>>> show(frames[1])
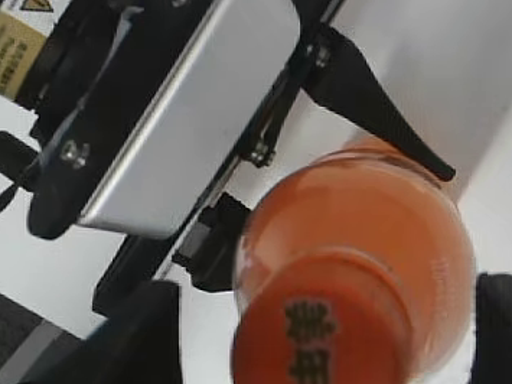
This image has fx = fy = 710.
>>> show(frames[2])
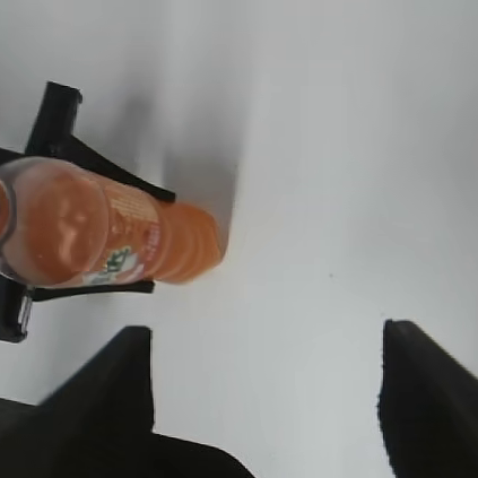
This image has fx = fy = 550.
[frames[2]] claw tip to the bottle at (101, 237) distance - 6.4 in
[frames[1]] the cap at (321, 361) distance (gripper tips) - 0.4 in
